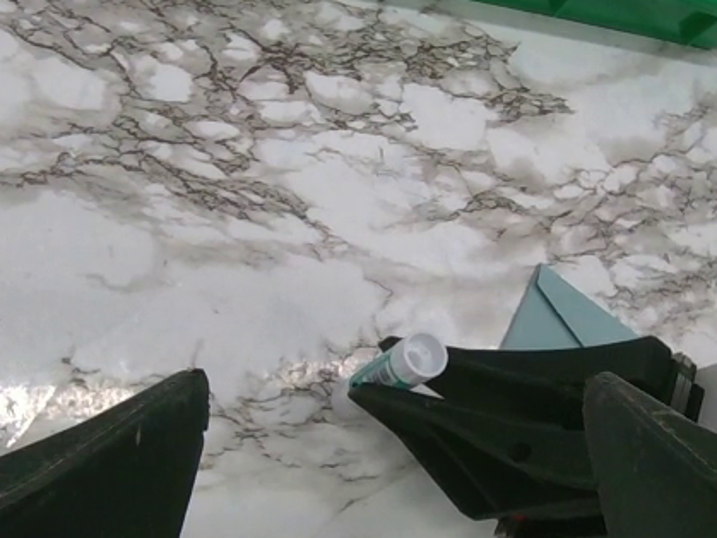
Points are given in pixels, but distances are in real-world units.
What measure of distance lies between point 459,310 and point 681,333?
0.552 feet

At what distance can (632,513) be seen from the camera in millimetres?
110

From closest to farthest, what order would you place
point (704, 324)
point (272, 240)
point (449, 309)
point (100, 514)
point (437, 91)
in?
point (100, 514) < point (272, 240) < point (449, 309) < point (437, 91) < point (704, 324)

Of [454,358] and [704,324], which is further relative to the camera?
[704,324]

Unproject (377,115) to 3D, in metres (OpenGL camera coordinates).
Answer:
(0.011, 0.087, -0.389)

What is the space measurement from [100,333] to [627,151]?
13.86 inches

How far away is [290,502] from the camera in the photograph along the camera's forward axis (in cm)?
31.2

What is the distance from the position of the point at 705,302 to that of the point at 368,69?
0.275 meters

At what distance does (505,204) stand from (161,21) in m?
0.213

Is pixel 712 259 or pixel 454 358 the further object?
pixel 712 259

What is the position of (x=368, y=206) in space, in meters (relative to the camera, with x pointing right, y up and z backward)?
(0.006, 0.034, -0.370)

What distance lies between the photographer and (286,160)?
361mm

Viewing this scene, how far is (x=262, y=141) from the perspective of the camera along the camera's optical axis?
0.359 m

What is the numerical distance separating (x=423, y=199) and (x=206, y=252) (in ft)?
0.413

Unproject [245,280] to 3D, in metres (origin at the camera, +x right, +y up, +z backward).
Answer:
(-0.055, -0.006, -0.335)

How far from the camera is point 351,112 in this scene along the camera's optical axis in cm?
38.3

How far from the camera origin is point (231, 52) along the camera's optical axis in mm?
368

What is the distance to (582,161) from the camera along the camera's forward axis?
43.5 cm

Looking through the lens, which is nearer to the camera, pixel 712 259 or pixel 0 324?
pixel 0 324

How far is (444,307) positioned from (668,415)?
10.38 inches

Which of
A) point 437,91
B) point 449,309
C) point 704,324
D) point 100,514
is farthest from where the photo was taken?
point 704,324

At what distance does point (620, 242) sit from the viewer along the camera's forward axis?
0.428m

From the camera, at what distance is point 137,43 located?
1.150 feet
